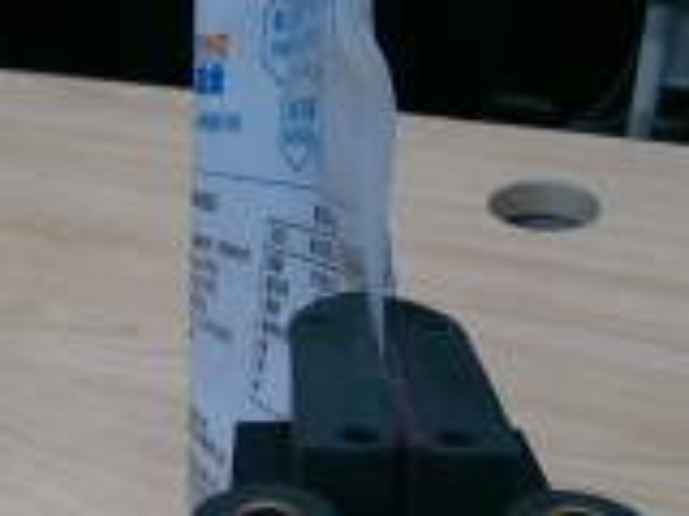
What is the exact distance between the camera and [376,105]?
0.378 feet

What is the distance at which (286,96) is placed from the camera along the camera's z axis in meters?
0.130

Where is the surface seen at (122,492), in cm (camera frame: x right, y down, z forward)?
(-6.9, 7.2, 28.1)

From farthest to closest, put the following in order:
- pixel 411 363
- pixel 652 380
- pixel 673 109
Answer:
pixel 673 109
pixel 652 380
pixel 411 363

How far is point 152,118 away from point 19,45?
40.81 inches

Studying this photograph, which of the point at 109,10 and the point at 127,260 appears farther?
the point at 109,10

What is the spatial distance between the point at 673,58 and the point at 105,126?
127.4 centimetres

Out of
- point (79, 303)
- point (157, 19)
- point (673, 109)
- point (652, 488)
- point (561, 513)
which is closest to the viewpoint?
point (561, 513)

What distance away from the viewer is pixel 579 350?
0.337 m

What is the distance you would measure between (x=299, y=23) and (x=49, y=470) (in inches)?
8.36

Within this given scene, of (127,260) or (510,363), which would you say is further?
(127,260)

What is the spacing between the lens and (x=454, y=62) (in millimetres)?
1654

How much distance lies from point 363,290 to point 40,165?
16.24 inches

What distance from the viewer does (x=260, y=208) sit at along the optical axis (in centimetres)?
13.9

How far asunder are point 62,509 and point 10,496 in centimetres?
1.9

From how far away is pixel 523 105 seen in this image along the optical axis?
174.8 cm

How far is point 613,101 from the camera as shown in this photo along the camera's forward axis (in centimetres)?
177.0

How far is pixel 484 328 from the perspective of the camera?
1.151 feet

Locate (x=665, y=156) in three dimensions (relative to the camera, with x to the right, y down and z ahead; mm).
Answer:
(156, -48, 472)

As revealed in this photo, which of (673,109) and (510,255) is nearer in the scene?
(510,255)

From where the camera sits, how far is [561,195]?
442mm

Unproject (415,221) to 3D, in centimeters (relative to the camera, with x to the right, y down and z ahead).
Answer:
(3.1, -1.6, 42.5)

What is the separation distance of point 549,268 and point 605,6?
1439 millimetres
